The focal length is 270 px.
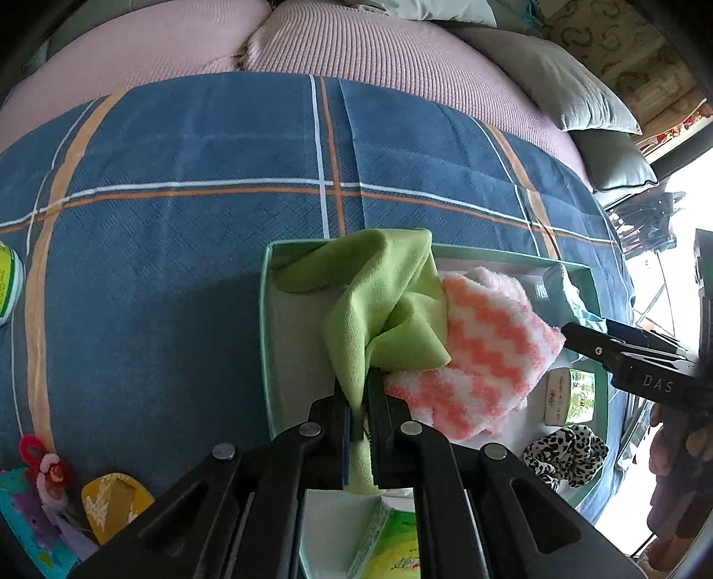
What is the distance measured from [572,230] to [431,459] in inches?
13.24

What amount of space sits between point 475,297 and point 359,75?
282 millimetres

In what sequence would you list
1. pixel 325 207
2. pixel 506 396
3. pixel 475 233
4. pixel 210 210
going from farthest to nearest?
pixel 475 233 → pixel 325 207 → pixel 210 210 → pixel 506 396

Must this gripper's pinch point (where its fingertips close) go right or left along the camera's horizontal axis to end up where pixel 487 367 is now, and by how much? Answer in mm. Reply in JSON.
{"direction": "right", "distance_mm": 62}

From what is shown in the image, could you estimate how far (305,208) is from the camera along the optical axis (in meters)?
0.148

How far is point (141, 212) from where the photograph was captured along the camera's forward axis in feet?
0.380

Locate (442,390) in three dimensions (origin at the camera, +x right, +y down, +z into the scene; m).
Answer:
(0.038, 0.037, 0.111)

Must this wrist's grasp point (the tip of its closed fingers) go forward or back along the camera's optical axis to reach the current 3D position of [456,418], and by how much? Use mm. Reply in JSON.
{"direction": "back", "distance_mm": 22}

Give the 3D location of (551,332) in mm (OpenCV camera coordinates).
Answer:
(107, 15, 121)

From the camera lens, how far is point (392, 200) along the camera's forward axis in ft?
0.550

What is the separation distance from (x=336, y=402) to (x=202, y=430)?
0.073 m

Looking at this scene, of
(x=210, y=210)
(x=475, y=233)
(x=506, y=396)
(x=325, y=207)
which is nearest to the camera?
(x=506, y=396)

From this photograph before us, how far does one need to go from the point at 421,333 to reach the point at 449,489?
0.208ft

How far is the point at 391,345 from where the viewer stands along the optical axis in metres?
0.106

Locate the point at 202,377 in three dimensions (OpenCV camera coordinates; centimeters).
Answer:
(-7.3, 3.4, 11.3)

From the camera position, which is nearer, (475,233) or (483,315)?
(483,315)

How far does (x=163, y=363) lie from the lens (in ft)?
0.353

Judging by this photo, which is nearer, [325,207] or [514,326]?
[514,326]

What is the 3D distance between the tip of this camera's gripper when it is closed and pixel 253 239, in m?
0.088

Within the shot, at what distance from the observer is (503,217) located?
0.207m

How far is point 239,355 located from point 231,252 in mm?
53

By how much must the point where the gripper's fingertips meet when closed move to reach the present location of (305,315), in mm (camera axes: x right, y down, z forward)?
(-24, -30, 3)

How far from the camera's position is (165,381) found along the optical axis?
10.6cm

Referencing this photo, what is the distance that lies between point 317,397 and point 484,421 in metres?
0.081

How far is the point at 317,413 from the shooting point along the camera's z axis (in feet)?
0.292

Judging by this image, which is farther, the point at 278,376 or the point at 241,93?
the point at 241,93

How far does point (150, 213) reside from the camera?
11.8 cm
